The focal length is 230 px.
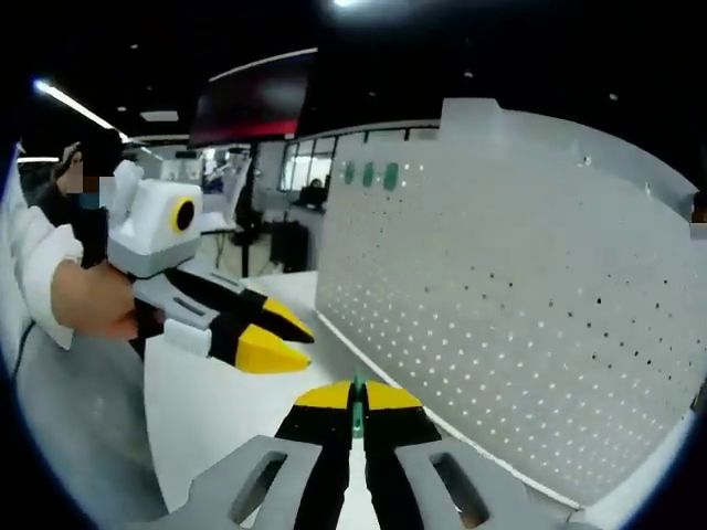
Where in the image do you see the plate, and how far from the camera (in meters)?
(519, 320), 0.202 meters

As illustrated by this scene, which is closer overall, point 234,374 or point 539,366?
point 539,366

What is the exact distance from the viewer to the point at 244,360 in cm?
12.5

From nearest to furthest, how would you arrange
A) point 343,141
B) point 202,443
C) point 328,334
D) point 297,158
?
point 202,443 → point 328,334 → point 343,141 → point 297,158

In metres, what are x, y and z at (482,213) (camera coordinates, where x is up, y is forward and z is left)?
(0.066, 0.228, -0.138)

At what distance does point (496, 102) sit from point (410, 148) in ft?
9.23

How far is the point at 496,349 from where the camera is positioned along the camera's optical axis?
0.22m

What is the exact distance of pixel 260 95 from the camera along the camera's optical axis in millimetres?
561

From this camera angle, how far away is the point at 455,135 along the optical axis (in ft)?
7.52

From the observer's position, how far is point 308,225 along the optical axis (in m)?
2.62

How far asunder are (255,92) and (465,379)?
0.94 meters

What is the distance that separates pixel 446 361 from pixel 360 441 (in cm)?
15.4

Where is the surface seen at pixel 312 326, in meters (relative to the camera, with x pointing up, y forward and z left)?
(-0.112, 0.478, 0.096)

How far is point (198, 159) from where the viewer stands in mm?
4052

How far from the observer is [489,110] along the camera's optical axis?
6.250 ft

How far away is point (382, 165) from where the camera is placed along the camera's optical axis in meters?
0.33

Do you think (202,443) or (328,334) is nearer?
(202,443)

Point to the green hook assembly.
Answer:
(356, 406)

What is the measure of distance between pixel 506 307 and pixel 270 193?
5065mm
